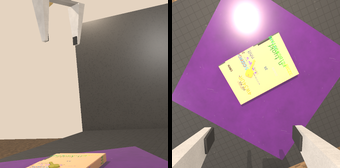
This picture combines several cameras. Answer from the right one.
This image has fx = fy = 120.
> What distance separates the key at 250,70 from the camera, in inches? Answer in a sentence.
Looking through the camera, the key at 250,70 is about 14.2 inches away.
> What's the z-distance of the book at 264,68 from the camera, in inches? Tell me briefly.
The book at 264,68 sits 14.3 inches from the camera.
> I'd like the distance from the camera to the surface at 250,56. I need it in inches. Tell me briefly.
The surface at 250,56 is at a depth of 14.1 inches.
> Which has more distance from the camera: the surface at 204,50 or the surface at 212,165? Answer in a sentence.
Measured from the camera, the farther of the surface at 212,165 and the surface at 204,50 is the surface at 212,165.
> Depth of the surface at 227,114 from the viewer, in inches? Answer in a sentence.
Relative to the camera, the surface at 227,114 sits at a depth of 15.9 inches.
